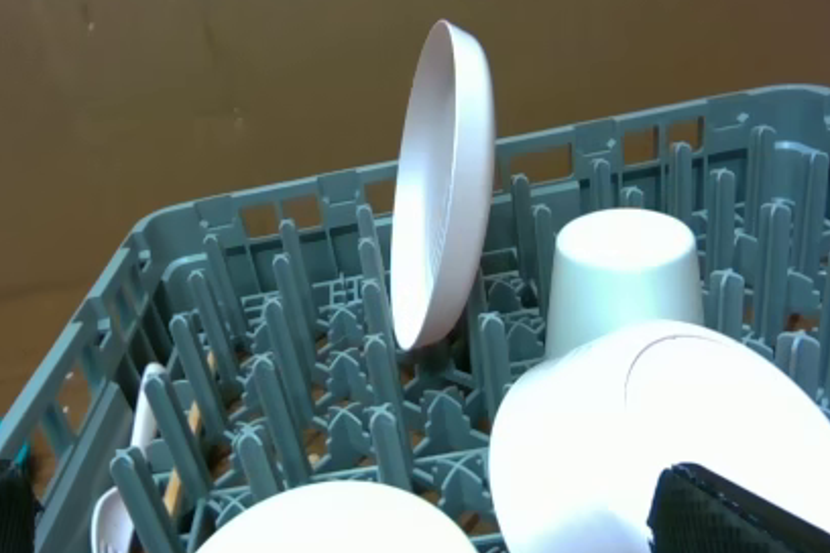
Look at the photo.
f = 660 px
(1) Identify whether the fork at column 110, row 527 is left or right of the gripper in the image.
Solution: left
